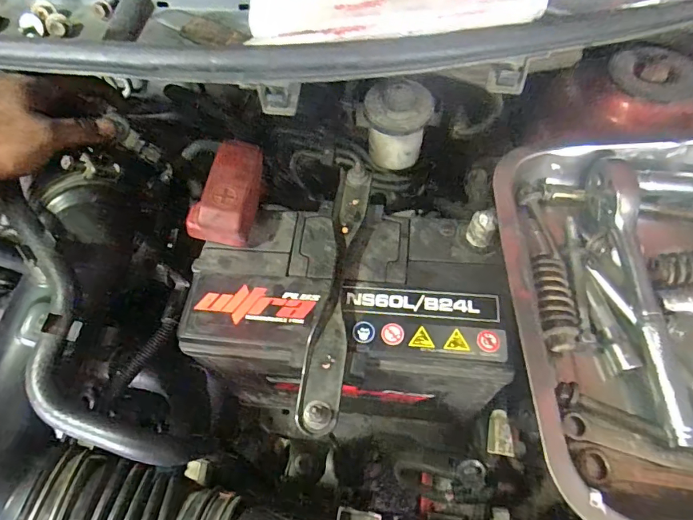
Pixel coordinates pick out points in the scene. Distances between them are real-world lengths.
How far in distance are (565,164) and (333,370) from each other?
0.763ft

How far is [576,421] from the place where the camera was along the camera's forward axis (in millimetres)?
274

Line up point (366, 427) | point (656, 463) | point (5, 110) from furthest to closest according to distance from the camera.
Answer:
point (366, 427)
point (5, 110)
point (656, 463)

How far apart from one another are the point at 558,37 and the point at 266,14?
18.7 cm

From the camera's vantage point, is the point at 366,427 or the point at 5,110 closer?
the point at 5,110

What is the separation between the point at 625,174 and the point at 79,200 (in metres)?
0.389

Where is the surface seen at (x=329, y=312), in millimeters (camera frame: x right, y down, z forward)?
(-12, 36, 306)

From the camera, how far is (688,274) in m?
0.299

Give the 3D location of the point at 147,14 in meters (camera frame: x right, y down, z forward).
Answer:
(-0.154, -0.190, 0.345)

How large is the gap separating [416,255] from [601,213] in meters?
0.132

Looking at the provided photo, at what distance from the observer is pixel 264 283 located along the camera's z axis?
32.5 centimetres

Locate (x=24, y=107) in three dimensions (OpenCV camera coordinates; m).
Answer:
(-0.221, -0.105, 0.303)

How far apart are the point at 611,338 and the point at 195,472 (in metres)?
0.293

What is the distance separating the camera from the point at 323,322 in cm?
30.4

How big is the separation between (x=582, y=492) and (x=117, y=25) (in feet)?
1.378

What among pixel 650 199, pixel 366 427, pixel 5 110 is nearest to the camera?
pixel 5 110

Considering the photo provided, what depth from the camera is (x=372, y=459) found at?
562 millimetres

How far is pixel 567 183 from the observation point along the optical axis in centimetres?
35.2

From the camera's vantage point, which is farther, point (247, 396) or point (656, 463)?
point (247, 396)

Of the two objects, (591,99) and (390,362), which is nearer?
(390,362)

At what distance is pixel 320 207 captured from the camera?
354mm

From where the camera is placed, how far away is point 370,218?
34.7 cm

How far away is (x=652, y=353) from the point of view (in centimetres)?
27.2
